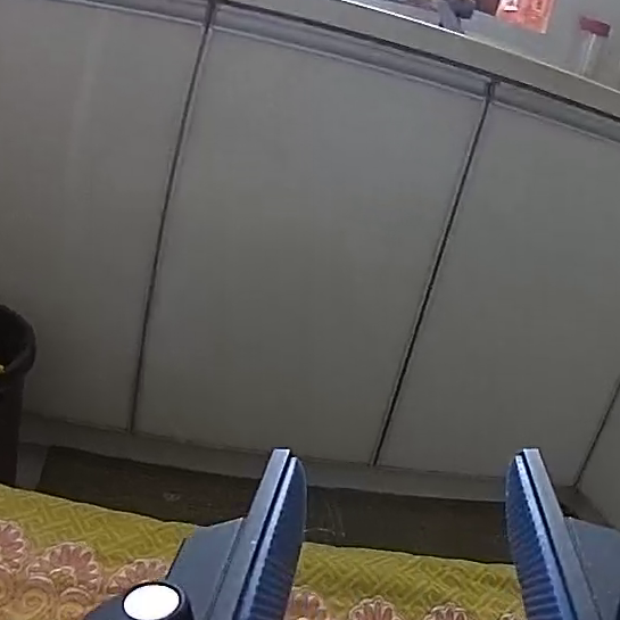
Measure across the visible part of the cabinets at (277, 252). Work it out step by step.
True size ≈ 39.9 cm
Opposite edges: (163, 225), (426, 289)
Size in the image = √((426 - 163)² + (289 - 225)²) = 271 px
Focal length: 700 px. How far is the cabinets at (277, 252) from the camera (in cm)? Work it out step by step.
Depth = focal length · true size / size in the image = 700 · 39.9 / 271 = 103.1 cm
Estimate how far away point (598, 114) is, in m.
1.028
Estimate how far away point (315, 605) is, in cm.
51.1
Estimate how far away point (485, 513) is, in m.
1.260
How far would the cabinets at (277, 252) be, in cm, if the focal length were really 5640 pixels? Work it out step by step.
Depth = focal length · true size / size in the image = 5640 · 39.9 / 271 = 830.4 cm
